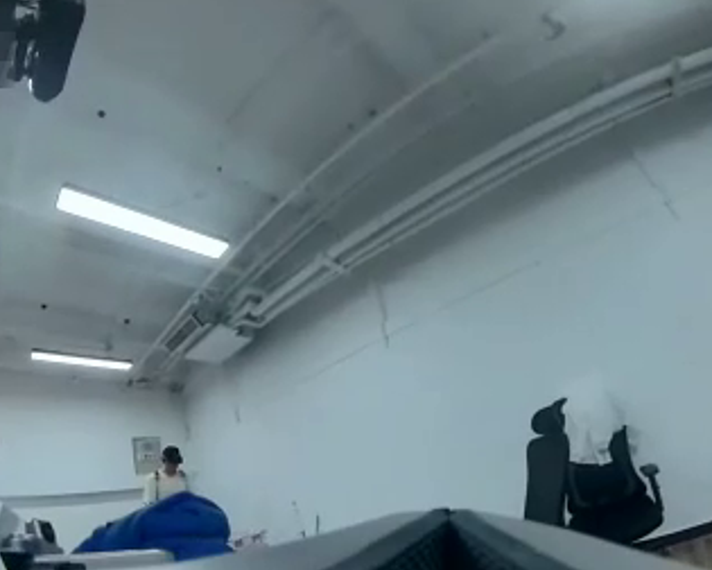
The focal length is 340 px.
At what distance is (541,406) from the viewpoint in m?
1.94

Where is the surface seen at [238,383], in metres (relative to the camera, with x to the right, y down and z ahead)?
(-1.609, 1.261, 4.524)

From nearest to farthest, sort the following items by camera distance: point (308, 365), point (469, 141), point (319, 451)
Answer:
point (469, 141) → point (319, 451) → point (308, 365)

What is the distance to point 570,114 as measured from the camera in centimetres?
182.3

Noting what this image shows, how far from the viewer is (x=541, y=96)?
8.211 feet

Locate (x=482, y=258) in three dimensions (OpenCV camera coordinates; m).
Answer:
(0.990, -0.228, 2.594)

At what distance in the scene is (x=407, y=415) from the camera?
8.675 ft

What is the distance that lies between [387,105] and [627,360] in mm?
2756

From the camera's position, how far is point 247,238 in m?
2.83

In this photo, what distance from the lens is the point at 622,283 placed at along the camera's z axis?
179.4 cm

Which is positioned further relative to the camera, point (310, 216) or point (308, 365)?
point (308, 365)

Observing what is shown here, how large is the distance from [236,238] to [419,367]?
243.5 centimetres

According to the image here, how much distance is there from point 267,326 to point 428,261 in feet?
7.64

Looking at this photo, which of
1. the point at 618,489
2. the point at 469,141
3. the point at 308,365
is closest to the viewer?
the point at 618,489

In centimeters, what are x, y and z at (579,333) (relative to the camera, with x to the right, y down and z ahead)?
(146.2, 29.0, 190.4)

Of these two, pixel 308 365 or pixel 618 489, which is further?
pixel 308 365

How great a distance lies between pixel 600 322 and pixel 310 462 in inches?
117.78

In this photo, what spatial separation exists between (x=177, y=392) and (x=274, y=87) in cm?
490.2

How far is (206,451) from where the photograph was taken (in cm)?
480.9

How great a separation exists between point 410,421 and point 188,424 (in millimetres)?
4459

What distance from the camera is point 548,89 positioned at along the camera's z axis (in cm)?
246.1

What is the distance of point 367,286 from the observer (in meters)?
3.37

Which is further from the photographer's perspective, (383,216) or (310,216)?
(310,216)
